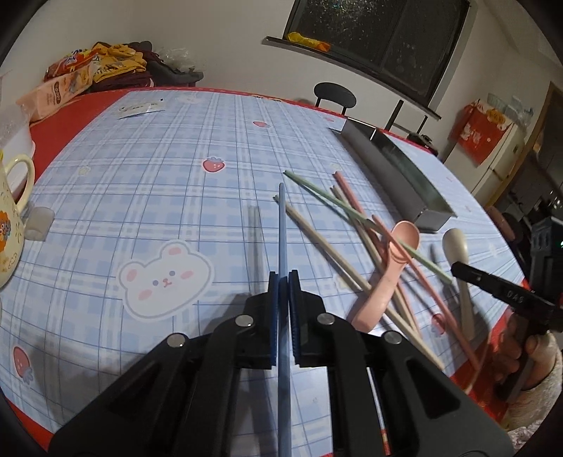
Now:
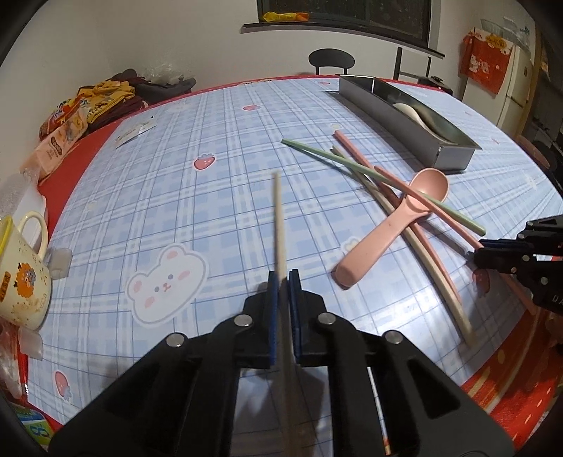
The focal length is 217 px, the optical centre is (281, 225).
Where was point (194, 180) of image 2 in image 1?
[202, 180]
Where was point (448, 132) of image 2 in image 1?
[429, 194]
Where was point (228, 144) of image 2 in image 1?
[238, 154]
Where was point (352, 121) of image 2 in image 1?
[350, 165]
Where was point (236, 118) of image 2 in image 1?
[247, 130]
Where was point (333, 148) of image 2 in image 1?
[333, 188]
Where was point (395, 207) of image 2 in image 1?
[379, 252]
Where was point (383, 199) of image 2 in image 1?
[369, 243]
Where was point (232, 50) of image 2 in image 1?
[247, 57]
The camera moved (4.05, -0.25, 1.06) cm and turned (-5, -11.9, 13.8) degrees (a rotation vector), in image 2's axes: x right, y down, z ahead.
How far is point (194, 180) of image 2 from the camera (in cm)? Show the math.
Match in image 1: (202, 180)
Lens distortion: too large to triangulate
Estimated depth ≈ 19.8 cm
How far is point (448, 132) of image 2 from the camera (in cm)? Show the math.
Match in image 1: (429, 194)
Lens distortion: too large to triangulate
Estimated depth ≈ 21.6 cm
